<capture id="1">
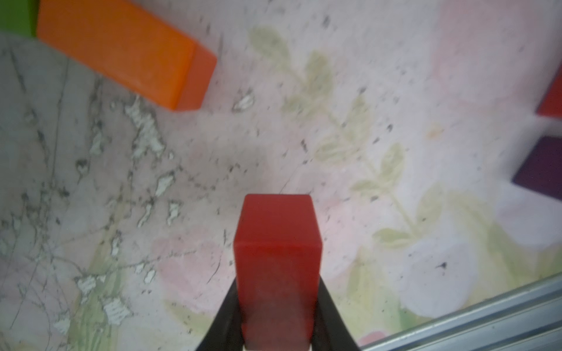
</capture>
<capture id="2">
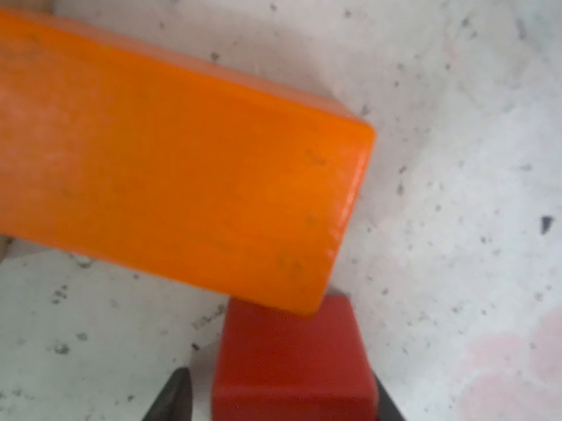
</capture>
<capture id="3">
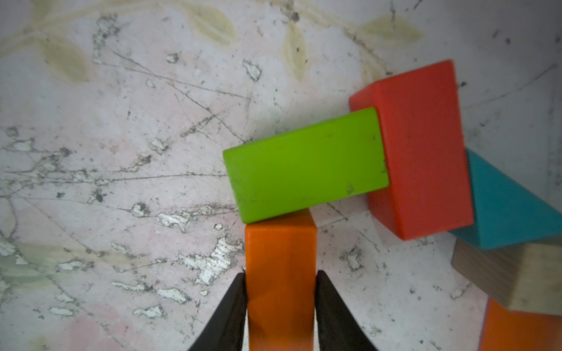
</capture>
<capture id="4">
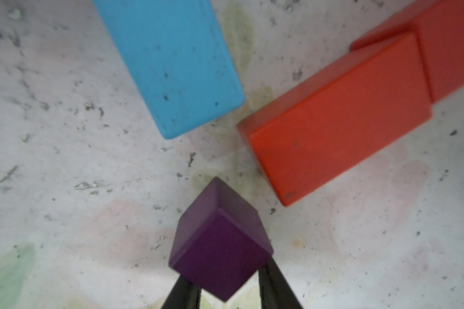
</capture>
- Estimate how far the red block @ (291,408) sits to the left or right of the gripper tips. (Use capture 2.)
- 3 mm right
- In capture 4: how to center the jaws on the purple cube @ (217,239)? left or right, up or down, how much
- 4 mm left and 32 mm up
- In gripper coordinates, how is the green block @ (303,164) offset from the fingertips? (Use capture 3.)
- 9 mm right, 57 mm up and 7 mm forward
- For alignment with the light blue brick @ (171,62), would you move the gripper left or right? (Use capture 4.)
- Left
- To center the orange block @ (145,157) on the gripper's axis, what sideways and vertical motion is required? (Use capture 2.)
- 18 mm left and 65 mm up
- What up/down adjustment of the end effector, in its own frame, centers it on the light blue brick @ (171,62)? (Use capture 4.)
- 86 mm up
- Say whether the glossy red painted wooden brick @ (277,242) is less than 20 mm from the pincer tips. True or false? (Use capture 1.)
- False
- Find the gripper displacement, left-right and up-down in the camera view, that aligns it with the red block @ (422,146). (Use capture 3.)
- 53 mm right and 63 mm up
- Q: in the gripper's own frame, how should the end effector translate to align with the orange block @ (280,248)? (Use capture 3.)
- 0 mm right and 26 mm up
